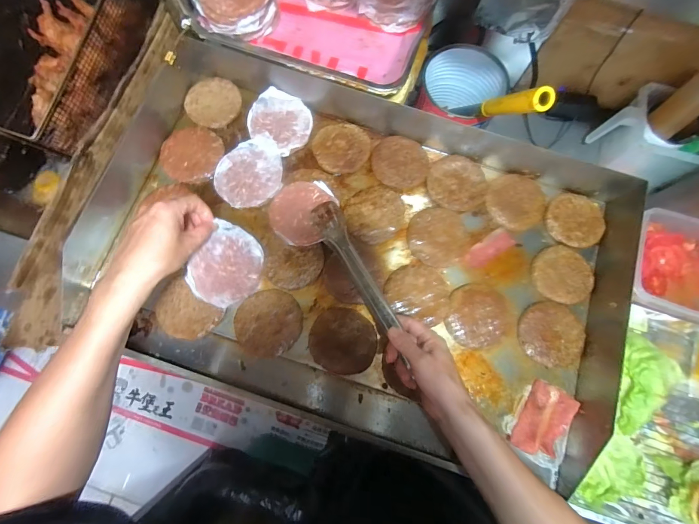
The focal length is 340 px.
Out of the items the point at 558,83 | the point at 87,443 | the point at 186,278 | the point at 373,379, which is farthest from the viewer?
the point at 558,83

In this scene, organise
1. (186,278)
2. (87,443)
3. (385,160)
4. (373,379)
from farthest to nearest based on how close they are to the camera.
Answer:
(385,160), (373,379), (186,278), (87,443)

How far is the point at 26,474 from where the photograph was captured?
11.07 inches

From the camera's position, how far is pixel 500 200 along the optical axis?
537 millimetres

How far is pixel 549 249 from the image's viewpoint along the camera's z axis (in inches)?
20.70

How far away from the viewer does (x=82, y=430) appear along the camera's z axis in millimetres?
316

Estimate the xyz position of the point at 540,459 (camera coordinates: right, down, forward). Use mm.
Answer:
(260, 270, 460)

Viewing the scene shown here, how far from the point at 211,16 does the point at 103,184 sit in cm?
27.9

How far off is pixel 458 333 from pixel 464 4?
0.640 meters

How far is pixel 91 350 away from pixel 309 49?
1.605ft

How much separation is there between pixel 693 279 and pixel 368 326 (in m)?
0.665

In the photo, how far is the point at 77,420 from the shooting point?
0.311m

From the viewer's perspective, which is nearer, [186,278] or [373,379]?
[186,278]

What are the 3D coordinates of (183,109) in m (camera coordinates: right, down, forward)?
(-0.273, -0.251, 0.554)

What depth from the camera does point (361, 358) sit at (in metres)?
0.485

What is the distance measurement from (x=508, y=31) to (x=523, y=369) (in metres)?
0.544

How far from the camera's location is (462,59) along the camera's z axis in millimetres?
602

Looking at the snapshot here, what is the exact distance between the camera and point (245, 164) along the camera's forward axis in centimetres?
54.0

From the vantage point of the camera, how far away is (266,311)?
0.490 metres

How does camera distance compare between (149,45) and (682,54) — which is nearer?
(149,45)

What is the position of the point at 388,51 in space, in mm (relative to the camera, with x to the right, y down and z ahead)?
(60, -321, 516)

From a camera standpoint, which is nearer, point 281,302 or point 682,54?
point 281,302

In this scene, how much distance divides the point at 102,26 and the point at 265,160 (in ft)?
1.066
